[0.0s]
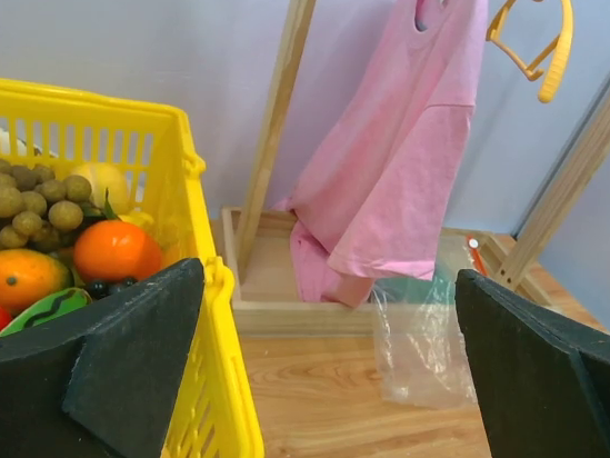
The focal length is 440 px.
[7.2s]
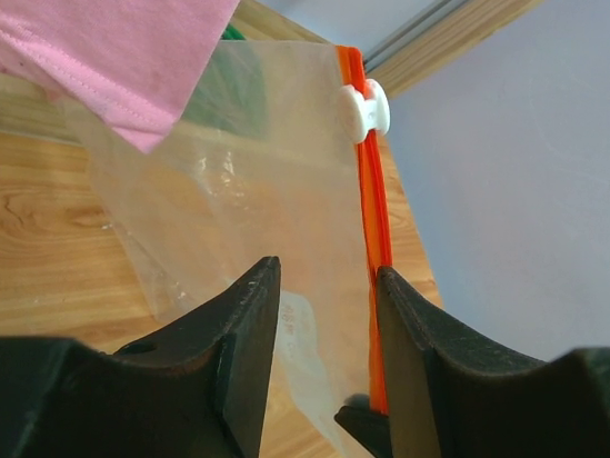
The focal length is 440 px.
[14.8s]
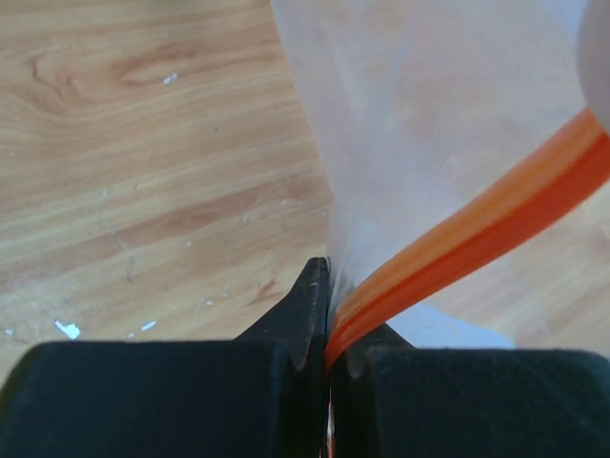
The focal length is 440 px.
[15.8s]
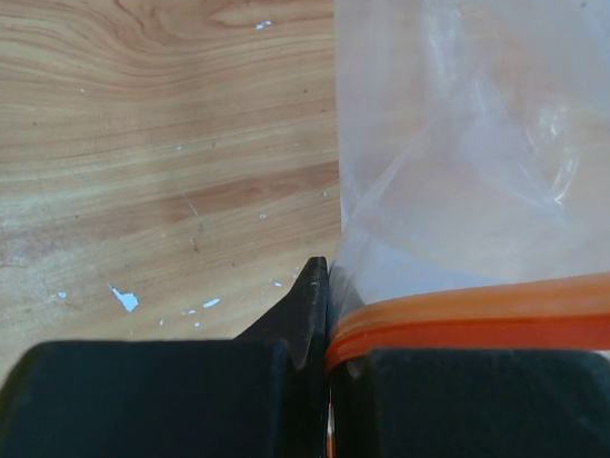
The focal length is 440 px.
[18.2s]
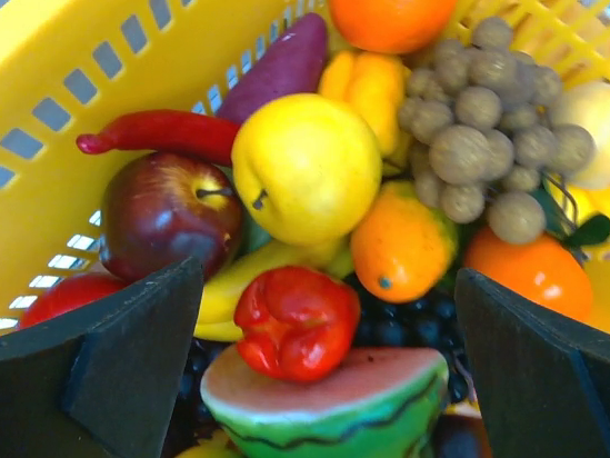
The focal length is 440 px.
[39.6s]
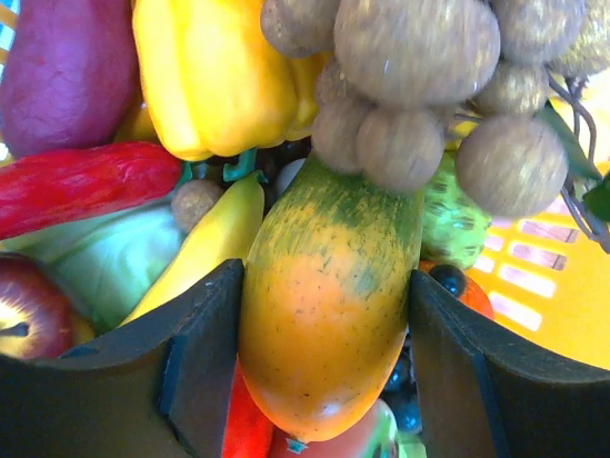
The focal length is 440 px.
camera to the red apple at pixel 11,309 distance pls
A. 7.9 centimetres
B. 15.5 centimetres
B
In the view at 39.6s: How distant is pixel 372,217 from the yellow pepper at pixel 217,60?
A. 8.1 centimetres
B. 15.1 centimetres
A
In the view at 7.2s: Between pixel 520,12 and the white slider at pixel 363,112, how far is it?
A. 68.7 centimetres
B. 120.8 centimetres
A
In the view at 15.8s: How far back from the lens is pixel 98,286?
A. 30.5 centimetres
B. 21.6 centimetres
B
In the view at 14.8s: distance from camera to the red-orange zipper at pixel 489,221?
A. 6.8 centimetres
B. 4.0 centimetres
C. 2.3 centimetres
A
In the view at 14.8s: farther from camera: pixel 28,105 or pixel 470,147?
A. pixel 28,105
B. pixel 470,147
B
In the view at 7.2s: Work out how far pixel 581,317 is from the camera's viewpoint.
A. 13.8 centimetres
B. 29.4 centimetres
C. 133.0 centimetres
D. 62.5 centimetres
D
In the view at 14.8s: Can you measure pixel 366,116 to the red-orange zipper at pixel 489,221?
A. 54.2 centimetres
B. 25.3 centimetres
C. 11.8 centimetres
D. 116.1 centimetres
B
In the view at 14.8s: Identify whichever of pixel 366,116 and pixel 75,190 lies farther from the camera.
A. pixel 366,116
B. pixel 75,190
A
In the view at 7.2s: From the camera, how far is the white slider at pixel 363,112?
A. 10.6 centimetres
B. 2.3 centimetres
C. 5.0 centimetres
A
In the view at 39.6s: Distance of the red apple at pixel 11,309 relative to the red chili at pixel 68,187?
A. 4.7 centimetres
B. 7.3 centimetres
A
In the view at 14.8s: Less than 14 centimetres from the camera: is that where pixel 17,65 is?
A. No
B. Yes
A
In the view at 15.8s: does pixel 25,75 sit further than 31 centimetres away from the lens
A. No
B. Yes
A
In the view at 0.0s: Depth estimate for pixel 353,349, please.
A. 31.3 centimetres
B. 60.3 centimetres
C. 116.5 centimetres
B
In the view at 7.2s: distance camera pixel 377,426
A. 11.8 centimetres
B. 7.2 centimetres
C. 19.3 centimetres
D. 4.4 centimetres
C
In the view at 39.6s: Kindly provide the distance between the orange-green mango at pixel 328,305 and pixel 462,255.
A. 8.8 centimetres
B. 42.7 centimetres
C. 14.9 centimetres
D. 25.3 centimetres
C
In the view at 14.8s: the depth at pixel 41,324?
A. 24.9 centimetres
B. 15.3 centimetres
A
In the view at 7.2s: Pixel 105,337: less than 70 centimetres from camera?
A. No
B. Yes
B
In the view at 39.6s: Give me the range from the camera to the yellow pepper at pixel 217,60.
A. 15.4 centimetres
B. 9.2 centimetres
A
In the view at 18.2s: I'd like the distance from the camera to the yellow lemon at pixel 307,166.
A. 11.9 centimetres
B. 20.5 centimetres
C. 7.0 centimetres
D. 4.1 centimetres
B
